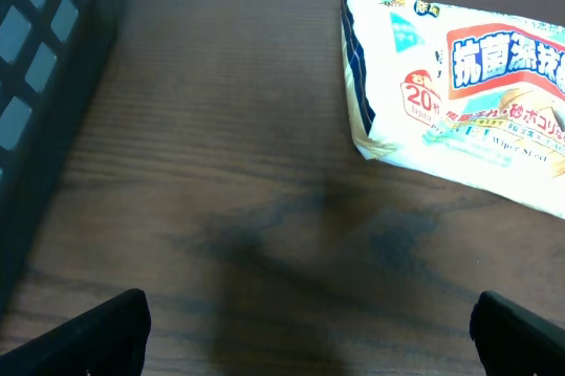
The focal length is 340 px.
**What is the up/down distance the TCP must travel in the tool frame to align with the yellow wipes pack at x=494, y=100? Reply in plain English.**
Approximately 36 mm up.

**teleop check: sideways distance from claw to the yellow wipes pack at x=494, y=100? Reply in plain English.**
99 mm right to line up with the yellow wipes pack at x=494, y=100.

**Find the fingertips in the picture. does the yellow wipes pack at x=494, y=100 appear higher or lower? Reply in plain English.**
In the picture, the yellow wipes pack at x=494, y=100 appears higher than the fingertips.

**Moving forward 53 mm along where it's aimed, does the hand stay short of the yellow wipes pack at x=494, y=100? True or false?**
true

